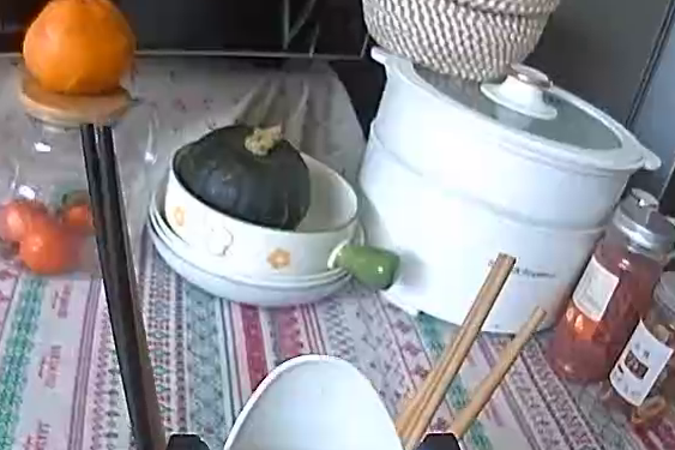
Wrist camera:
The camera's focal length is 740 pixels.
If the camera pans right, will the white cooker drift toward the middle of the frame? Yes.
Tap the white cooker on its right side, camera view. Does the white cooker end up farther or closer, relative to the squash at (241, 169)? Closer.
